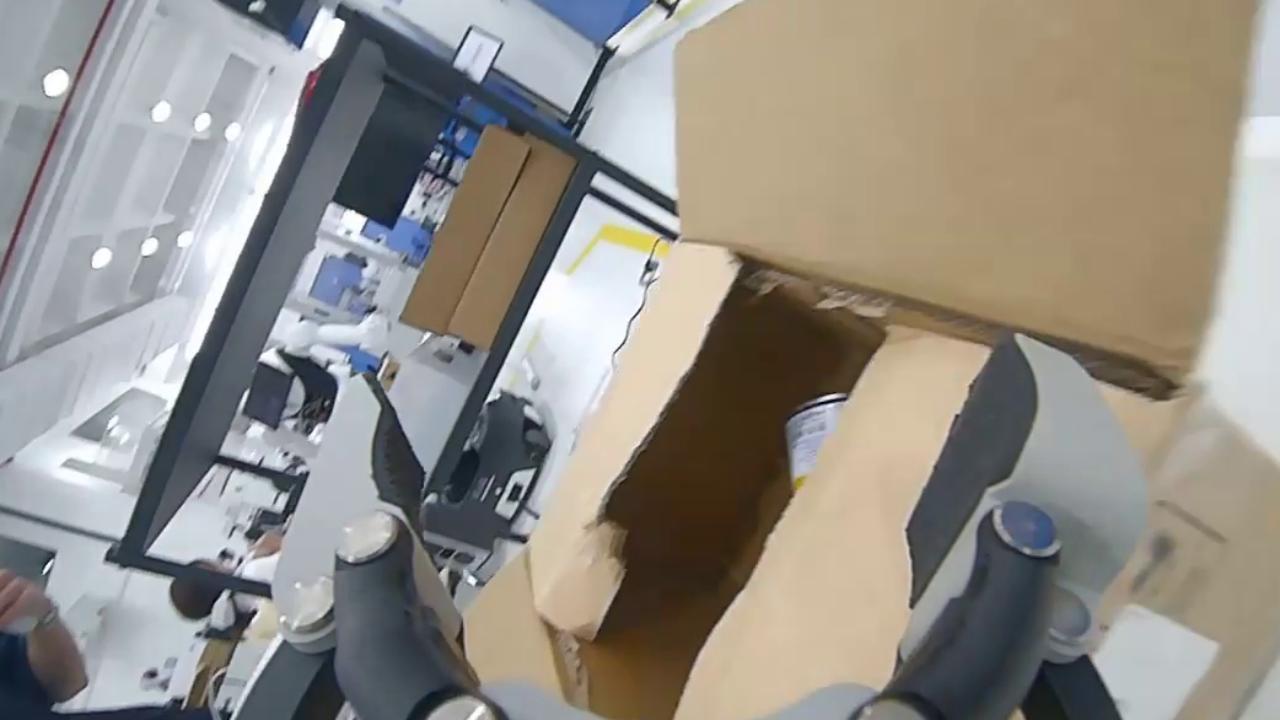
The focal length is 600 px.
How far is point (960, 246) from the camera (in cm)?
18.3
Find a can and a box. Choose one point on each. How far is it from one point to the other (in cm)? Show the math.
Can: at (802, 423), depth ≈ 33.1 cm
Box: at (507, 193), depth ≈ 78.4 cm
Offset in the image plane ≈ 38.1 cm
Depth offset = 78.4 - 33.1 = 45.3 cm
Distance = sqrt(offset in the image plane^2 + depth offset^2) = sqrt(38.1^2 + 45.3^2) = 59.2 cm
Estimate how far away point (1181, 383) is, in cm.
13.1
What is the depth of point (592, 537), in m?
0.338
